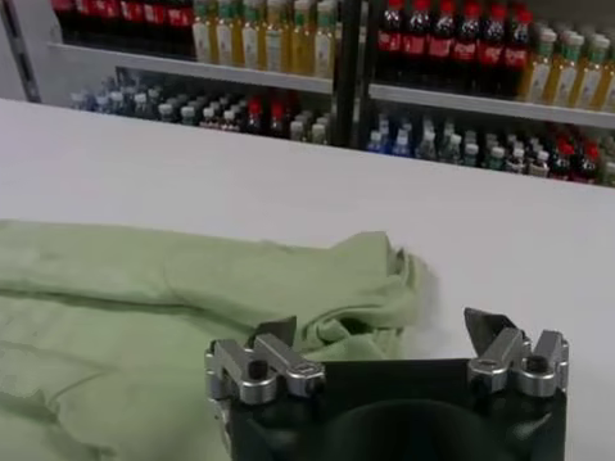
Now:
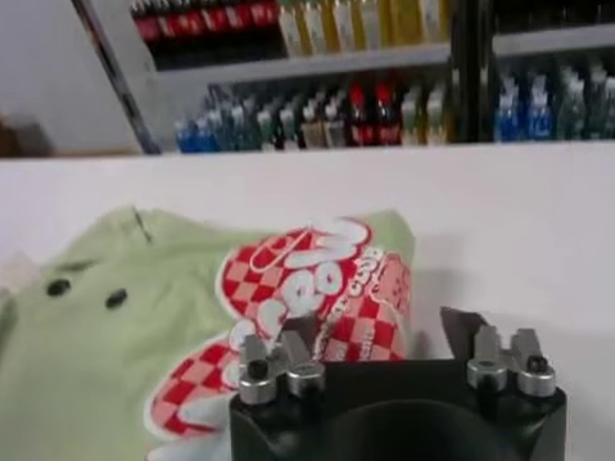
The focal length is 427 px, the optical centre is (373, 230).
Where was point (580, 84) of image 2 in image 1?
[433, 134]
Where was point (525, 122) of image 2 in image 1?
hidden
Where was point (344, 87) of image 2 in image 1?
[245, 98]
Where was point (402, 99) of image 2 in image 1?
[293, 118]
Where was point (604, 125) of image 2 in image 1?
hidden
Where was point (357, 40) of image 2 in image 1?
[260, 60]
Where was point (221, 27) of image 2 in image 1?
[137, 19]
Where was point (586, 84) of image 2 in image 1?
[437, 135]
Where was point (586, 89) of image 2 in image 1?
[437, 139]
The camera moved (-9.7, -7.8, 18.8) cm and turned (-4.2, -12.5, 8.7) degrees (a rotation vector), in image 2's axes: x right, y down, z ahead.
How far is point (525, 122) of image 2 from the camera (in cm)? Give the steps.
In image 1: hidden, so can't triangulate
Estimated depth ≈ 108.7 cm
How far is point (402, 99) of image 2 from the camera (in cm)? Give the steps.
In image 1: (293, 118)
Lens distortion: small
Without the rotation = (293, 118) rotated by (4.2, 12.5, -8.7) degrees = (368, 93)
Disparity in x = 368 - 402 = -34 px
Pixels from centre = 368 - 373 = -5 px
Depth = (focal length × move right - pixels from centre × move ahead) / disparity = (427 × (-9.7) - (-5) × 18.8) / (-34) = (-4141.9 - (-94)) / (-34) = -4047.9 / (-34) = 119.1 cm
